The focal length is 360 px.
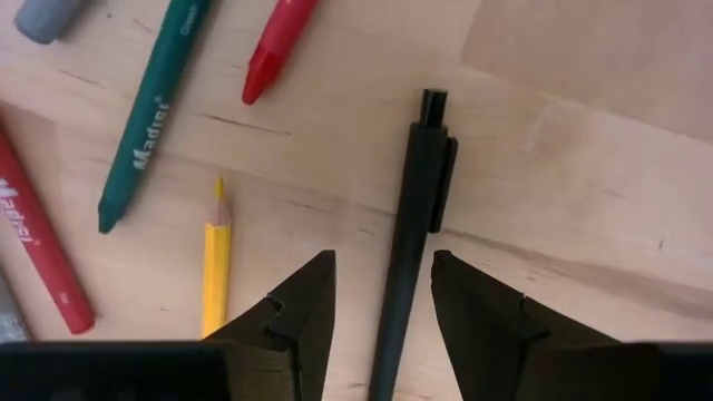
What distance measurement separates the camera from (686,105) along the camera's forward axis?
9.4 cm

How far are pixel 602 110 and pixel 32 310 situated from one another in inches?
8.00

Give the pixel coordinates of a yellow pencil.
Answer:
[215,262]

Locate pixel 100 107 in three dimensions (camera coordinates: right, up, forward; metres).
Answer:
(-0.072, 0.027, 0.101)

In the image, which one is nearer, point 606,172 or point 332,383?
point 606,172

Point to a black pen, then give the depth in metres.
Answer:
(412, 201), 0.104 metres

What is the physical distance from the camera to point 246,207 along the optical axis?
113 mm

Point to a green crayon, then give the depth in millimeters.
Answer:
(150, 117), 96 millimeters

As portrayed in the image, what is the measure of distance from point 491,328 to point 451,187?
0.047 metres

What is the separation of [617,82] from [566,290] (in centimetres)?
6.7

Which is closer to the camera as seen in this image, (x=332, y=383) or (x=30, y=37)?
(x=30, y=37)

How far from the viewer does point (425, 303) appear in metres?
0.126

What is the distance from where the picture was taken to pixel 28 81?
0.099 m

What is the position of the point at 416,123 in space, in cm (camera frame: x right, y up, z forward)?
(1.7, 2.2, 9.8)

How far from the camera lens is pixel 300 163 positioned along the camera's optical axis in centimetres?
10.6

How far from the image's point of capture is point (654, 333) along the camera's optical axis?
127 millimetres

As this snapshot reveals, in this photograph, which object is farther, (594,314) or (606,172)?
(594,314)

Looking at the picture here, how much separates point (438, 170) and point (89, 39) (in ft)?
0.325

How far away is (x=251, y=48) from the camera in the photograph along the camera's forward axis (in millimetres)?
93

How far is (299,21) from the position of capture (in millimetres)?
86
